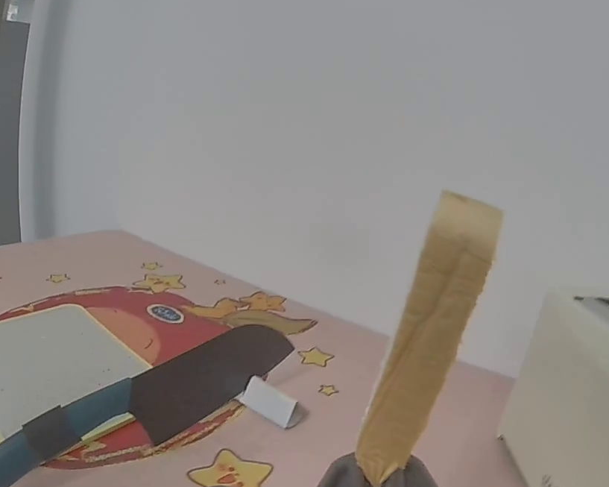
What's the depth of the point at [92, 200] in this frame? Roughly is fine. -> 98 centimeters
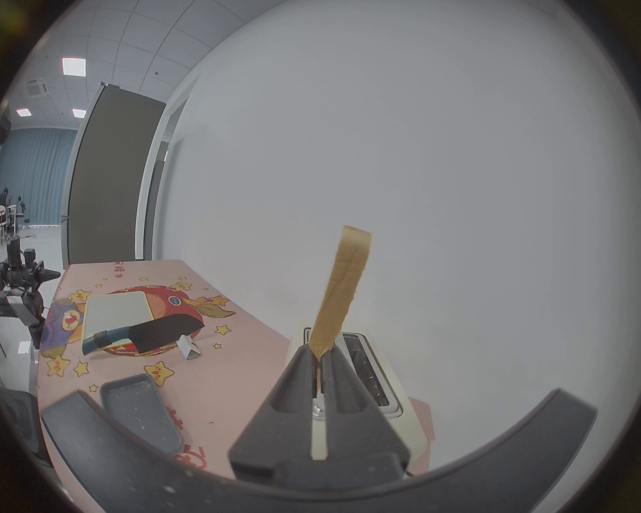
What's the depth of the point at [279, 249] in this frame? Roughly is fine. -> 45 centimeters
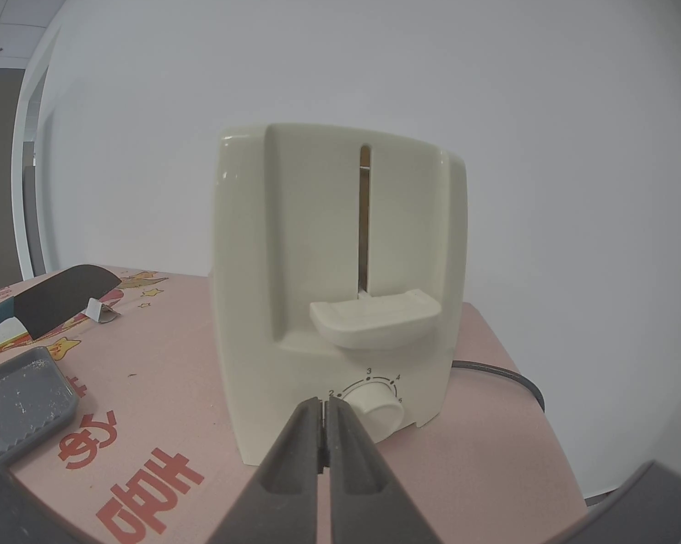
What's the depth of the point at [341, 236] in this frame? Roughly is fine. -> 9 centimeters
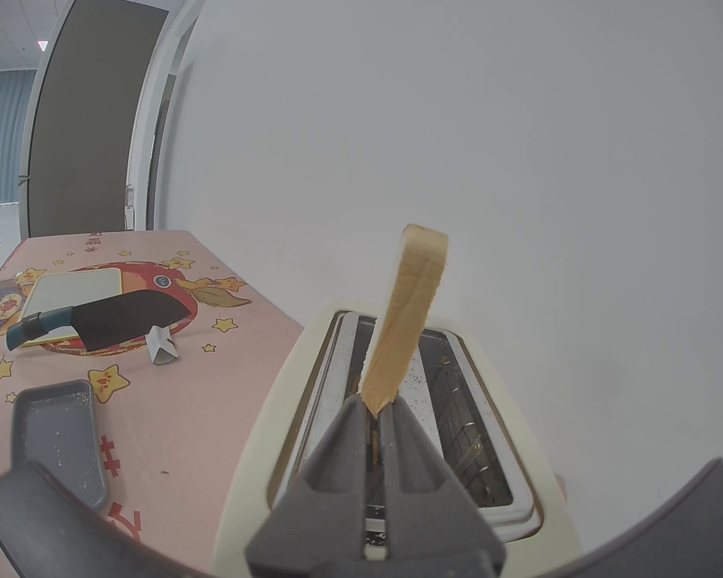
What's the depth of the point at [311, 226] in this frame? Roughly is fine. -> 39 centimeters
